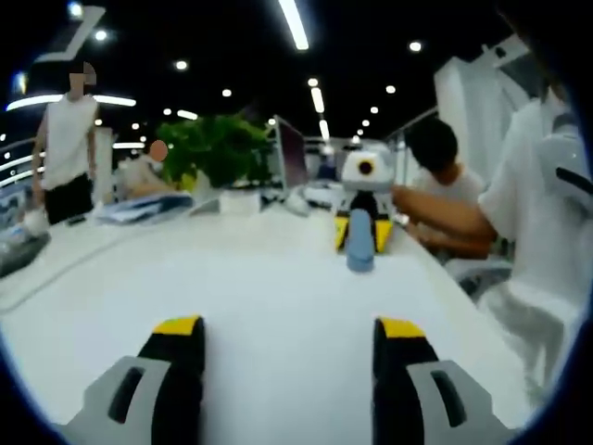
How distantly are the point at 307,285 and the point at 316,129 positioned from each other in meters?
5.991

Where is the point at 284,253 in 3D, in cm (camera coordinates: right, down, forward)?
(-1.4, 2.9, 23.9)

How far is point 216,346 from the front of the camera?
98 millimetres

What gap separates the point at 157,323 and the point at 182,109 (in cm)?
547.2

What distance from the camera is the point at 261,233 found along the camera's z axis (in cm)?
31.7

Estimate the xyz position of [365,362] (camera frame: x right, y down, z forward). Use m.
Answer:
(0.039, 0.075, 0.088)

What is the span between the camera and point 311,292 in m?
0.161

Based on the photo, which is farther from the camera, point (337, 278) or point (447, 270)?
point (447, 270)

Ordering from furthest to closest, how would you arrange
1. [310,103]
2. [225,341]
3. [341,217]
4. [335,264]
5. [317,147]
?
[317,147] > [310,103] > [341,217] > [335,264] > [225,341]

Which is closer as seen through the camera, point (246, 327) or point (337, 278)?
point (246, 327)

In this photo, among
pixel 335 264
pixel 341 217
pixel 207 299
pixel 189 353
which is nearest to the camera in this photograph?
pixel 189 353

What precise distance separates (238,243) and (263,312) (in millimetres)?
152

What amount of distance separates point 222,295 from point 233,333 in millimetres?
47

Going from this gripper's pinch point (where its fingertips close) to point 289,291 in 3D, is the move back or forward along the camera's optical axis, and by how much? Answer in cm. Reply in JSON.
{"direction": "forward", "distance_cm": 3.8}

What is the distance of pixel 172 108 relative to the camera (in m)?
3.489

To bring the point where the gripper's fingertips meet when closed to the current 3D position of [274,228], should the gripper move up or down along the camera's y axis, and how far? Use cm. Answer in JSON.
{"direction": "up", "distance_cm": 5.3}

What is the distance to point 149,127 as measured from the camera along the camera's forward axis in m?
3.823

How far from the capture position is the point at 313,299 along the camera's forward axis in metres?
0.151

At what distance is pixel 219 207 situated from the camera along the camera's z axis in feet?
1.607

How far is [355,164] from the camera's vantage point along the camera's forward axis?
28.5 cm

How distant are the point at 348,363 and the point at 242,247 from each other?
197 millimetres

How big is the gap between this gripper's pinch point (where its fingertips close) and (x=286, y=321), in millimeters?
13

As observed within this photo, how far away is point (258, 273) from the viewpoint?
0.191 m

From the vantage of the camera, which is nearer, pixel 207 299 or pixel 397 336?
pixel 397 336

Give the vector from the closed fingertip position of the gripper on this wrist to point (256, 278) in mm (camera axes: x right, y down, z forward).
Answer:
(-36, -5, 56)

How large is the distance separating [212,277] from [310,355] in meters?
0.123

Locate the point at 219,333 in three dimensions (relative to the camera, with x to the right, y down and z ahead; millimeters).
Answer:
(-50, 67, 109)
